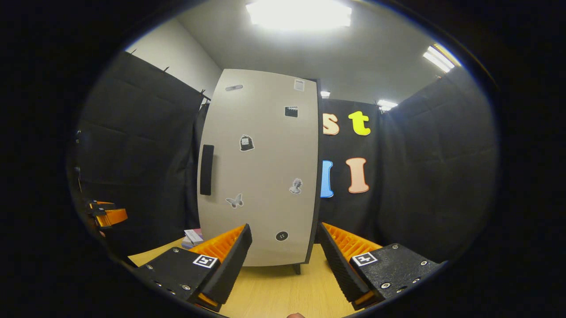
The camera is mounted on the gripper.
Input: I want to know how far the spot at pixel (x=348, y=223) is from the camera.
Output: 0.269 m
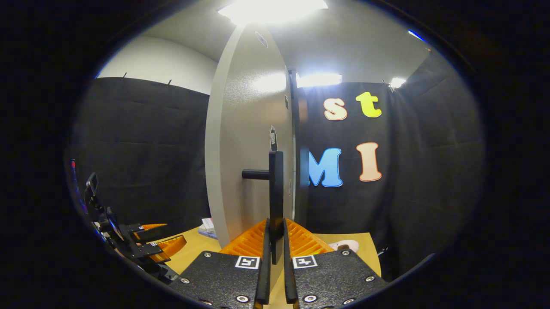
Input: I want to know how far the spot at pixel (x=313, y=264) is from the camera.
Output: 0.060 m
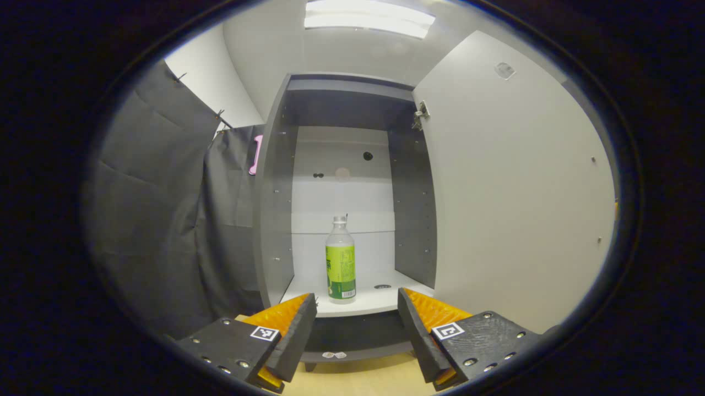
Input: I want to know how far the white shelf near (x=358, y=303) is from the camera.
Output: 0.336 m
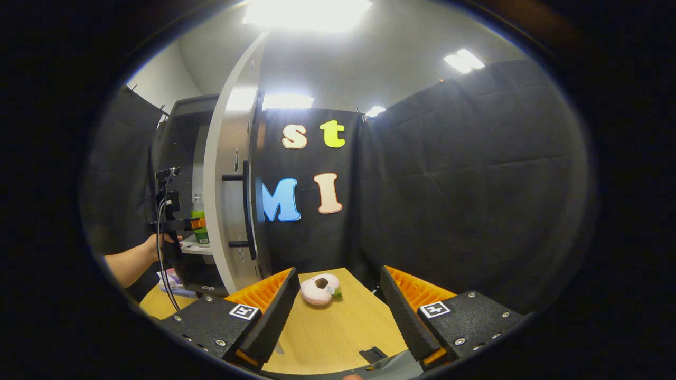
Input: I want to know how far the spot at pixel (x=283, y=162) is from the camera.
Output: 0.308 m
